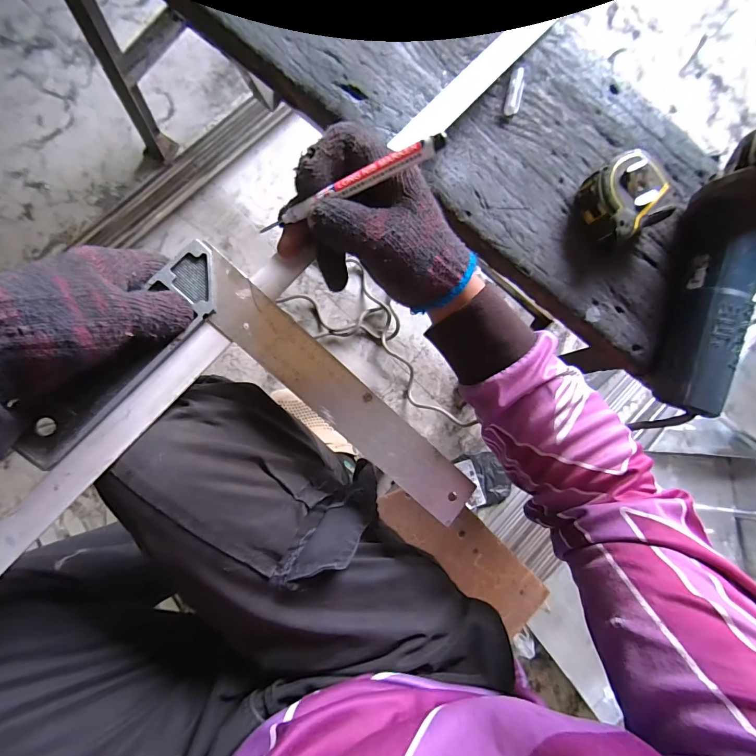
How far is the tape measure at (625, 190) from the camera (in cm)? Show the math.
Edge pixels: (581, 220), (666, 172)
True size: about 9.8 cm
Apparent size = sqrt((666 - 581)^2 + (220 - 172)^2) = 98 px
Focal length: about 380 px
Depth = focal length * true size / apparent size = 380 * 9.8 / 98 = 38.0 cm
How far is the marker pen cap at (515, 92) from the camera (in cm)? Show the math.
Edge pixels: (521, 66), (509, 118)
True size: about 5.5 cm
Apparent size = sqrt((521 - 509)^2 + (118 - 66)^2) = 53 px
Depth = focal length * true size / apparent size = 380 * 5.5 / 53 = 39.4 cm
